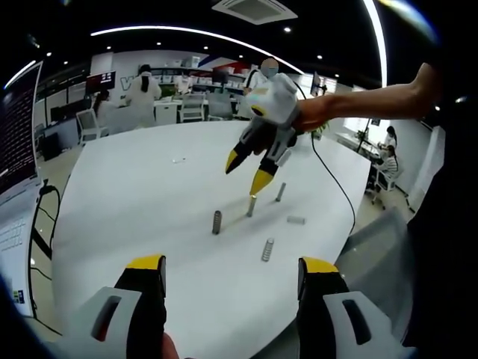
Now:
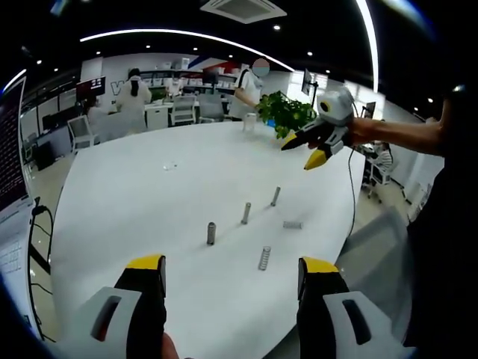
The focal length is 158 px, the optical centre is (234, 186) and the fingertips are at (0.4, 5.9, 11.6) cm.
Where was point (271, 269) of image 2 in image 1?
[274, 260]
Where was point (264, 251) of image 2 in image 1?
[268, 243]
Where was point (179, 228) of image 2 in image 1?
[185, 218]
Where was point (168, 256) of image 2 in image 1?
[168, 255]
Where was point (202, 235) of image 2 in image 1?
[207, 224]
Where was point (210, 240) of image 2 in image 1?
[215, 229]
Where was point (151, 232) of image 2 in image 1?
[157, 222]
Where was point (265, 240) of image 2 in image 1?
[269, 232]
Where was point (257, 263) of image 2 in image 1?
[260, 254]
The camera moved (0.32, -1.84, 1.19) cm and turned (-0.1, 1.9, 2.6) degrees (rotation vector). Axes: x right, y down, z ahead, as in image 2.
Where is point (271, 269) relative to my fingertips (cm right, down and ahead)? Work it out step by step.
Match in image 1: (274, 260)
Lens distortion: too large to triangulate
Estimated depth: about 26.9 cm
Right of the camera: about 7.1 cm
Down from the camera: about 15.8 cm
From the fingertips = (right, down, depth) - fingertips = (7.1, 15.8, 26.9) - (0.4, 5.9, 11.6) = (6.7, 9.9, 15.3) cm
Is that point where the fingertips would close? no
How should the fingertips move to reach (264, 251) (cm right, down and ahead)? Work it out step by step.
Match in image 1: (268, 243)
Lens distortion: too large to triangulate
Estimated depth: about 30.1 cm
Right of the camera: about 6.1 cm
Down from the camera: about 13.3 cm
From the fingertips = (right, down, depth) - fingertips = (6.1, 13.3, 30.1) - (0.4, 5.9, 11.6) = (5.7, 7.4, 18.5) cm
Is that point where the fingertips would close? no
